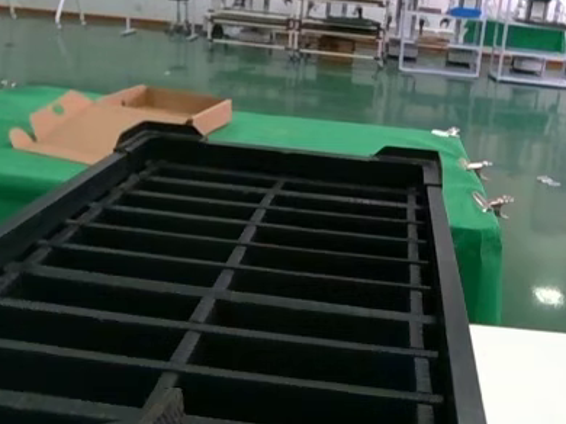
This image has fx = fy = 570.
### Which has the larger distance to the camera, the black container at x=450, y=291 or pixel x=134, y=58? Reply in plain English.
Pixel x=134, y=58, by depth.

